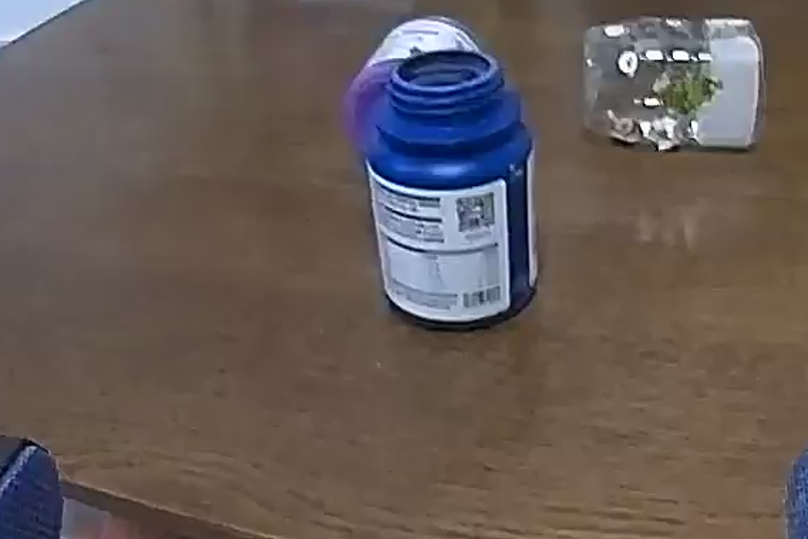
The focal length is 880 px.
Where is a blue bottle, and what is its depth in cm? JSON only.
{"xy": [450, 159], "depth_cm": 30.8}
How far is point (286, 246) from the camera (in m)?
0.40
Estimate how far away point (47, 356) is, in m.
0.34
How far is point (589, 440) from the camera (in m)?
0.28
